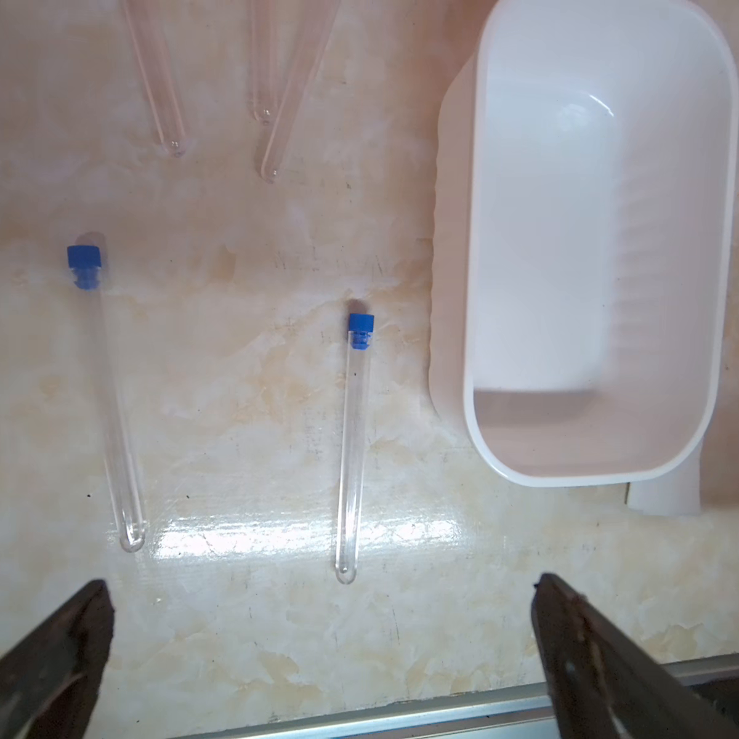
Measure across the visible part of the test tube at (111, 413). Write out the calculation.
Physical span ~ 16.4 cm
Edge pixels: (82, 244), (135, 550)
Span in the image = sqrt((135 - 82)**2 + (550 - 244)**2) = 311 px
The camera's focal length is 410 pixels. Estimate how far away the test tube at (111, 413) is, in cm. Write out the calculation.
Depth = focal length * physical span / span in the image = 410 * 16.4 / 311 = 21.6 cm
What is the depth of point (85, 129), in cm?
22.3
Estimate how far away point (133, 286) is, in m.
0.23
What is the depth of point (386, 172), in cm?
25.9
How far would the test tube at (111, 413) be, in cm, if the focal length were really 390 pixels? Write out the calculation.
Depth = focal length * physical span / span in the image = 390 * 16.4 / 311 = 20.6 cm
